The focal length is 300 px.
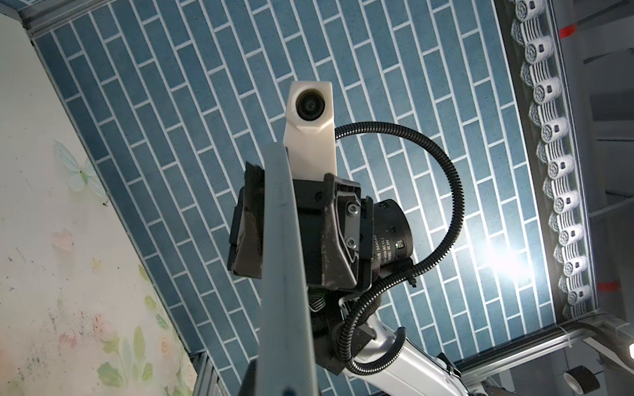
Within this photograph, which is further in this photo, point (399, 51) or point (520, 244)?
point (520, 244)

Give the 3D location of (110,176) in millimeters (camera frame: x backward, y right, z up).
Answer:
(-578, -433, 42)

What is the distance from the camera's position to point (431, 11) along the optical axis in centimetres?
62.1

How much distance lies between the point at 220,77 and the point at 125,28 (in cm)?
19.6

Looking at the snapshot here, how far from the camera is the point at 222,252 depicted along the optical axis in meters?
0.651

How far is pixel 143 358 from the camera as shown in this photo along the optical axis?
18.33 inches

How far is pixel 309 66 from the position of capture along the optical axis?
604 millimetres

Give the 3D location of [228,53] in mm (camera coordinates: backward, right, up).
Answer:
(-573, -177, 263)

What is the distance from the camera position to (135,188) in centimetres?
59.3

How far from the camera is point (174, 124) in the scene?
0.581 m

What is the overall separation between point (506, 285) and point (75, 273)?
0.883 meters

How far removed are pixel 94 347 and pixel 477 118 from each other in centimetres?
77.6

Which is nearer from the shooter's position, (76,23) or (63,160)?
(63,160)

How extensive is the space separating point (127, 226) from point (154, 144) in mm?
176

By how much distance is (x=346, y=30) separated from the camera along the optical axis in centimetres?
60.1

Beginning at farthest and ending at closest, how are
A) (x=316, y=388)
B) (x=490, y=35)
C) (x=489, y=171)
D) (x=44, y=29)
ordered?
1. (x=489, y=171)
2. (x=490, y=35)
3. (x=44, y=29)
4. (x=316, y=388)

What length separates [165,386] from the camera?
1.637 ft

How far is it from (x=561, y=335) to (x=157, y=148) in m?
1.022

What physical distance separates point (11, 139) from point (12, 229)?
0.124m

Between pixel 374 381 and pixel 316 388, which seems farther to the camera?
pixel 374 381

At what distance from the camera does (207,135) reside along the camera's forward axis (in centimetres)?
59.7

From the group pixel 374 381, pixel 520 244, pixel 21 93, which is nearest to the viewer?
pixel 374 381

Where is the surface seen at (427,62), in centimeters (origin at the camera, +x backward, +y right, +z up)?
(-63.9, 21.2, 25.2)
